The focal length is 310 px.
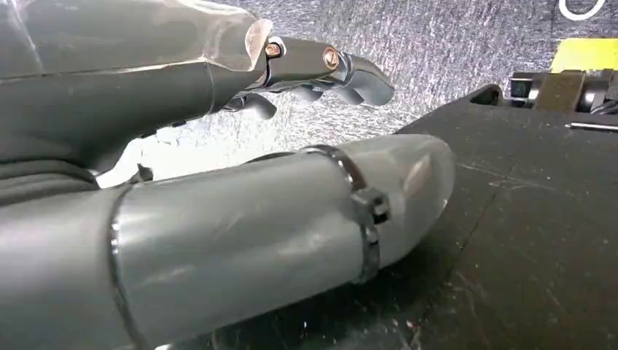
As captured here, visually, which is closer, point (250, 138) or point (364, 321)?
point (364, 321)

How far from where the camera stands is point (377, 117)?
32.64 inches

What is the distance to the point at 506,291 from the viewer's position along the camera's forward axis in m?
0.056

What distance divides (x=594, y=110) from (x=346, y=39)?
77.1cm

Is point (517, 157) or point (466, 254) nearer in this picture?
point (466, 254)

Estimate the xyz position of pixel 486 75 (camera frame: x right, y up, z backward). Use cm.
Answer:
(35.7, 21.0, -64.1)

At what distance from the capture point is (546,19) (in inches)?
22.29

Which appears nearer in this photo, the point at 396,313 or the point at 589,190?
the point at 396,313

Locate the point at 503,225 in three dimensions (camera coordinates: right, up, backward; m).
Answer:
(0.043, -0.011, -0.071)

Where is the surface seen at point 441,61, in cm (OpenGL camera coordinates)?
(28.6, 26.0, -70.0)

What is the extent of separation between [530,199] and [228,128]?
1.242 m

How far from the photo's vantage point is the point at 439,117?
0.142m

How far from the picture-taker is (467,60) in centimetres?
66.3

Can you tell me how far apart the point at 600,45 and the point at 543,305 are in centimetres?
69.2

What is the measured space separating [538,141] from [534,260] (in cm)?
6.4

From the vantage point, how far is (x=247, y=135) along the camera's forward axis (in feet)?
3.840

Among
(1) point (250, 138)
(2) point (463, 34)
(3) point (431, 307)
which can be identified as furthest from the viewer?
(1) point (250, 138)

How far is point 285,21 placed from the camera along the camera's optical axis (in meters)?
0.953

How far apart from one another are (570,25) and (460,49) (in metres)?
0.185

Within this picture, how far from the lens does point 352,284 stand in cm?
6.5

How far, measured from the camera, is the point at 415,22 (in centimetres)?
72.7

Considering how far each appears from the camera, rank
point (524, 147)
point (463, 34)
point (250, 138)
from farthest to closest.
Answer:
point (250, 138) > point (463, 34) > point (524, 147)
